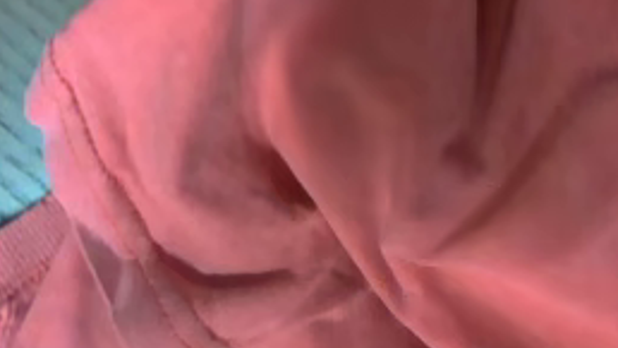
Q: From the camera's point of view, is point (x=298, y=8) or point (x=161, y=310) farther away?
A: point (x=161, y=310)
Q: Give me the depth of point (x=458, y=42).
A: ~0.174 m
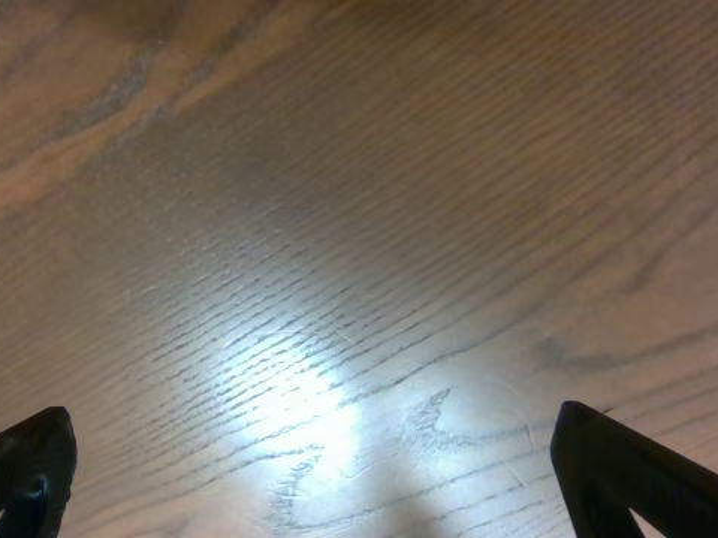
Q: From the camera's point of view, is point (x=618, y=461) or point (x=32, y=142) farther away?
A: point (x=32, y=142)
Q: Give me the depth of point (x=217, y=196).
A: ~0.213 m
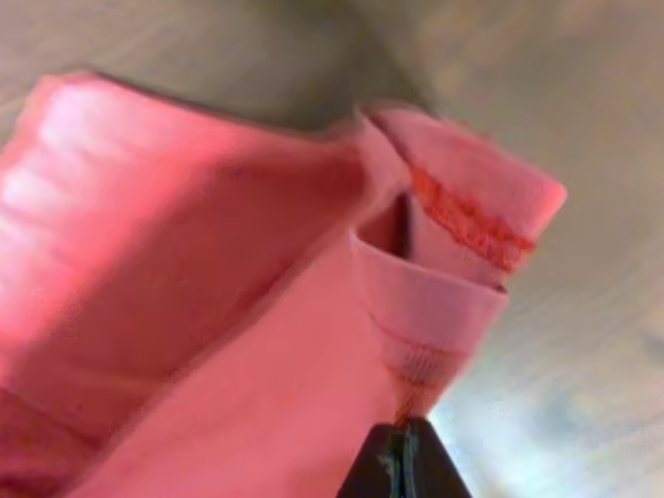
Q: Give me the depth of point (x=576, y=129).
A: ~0.282 m
